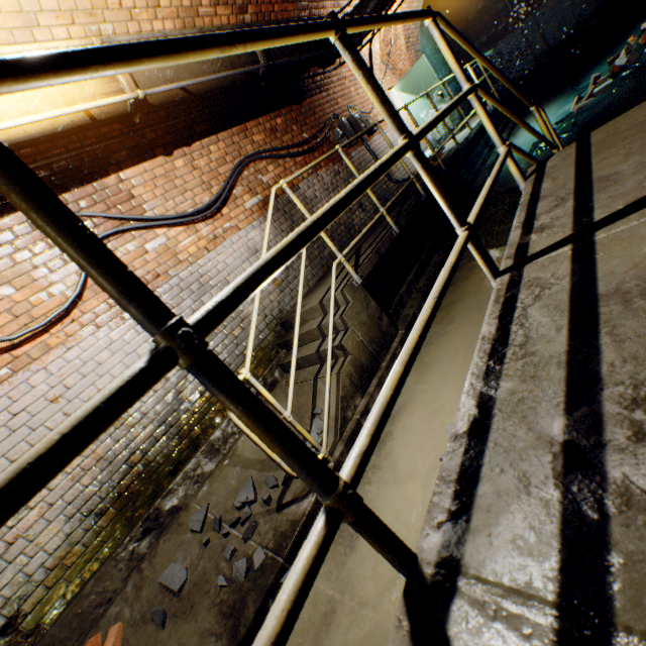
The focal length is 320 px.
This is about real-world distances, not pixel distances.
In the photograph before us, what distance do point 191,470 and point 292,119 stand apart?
565 centimetres

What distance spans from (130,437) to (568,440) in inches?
138

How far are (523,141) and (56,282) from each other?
9.43m

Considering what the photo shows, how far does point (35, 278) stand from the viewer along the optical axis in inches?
117

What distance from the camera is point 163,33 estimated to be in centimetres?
322

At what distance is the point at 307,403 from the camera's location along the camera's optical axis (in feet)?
11.3

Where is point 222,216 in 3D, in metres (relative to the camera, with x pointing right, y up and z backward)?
(-1.36, 1.45, -4.39)

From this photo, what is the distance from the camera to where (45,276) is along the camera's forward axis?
9.88 ft

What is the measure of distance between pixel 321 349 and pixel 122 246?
7.95 feet

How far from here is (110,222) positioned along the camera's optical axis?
3453 mm

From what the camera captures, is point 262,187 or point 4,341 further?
point 262,187

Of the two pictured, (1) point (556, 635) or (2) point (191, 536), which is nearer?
(1) point (556, 635)

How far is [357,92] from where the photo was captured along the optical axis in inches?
287

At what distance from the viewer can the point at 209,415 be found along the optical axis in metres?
3.64

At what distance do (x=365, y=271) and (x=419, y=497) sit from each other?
2.44 m

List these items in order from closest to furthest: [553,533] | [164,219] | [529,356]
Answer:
[553,533]
[529,356]
[164,219]

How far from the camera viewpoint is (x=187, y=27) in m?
3.84

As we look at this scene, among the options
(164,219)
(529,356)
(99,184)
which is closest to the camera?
(529,356)

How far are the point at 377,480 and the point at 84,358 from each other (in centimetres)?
287

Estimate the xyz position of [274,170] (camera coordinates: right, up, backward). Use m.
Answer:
(-0.79, 2.46, -5.19)

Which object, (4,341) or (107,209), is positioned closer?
(4,341)

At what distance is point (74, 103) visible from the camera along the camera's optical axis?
2617 millimetres

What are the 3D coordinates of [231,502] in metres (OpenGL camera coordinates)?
(-0.85, -1.67, -3.01)
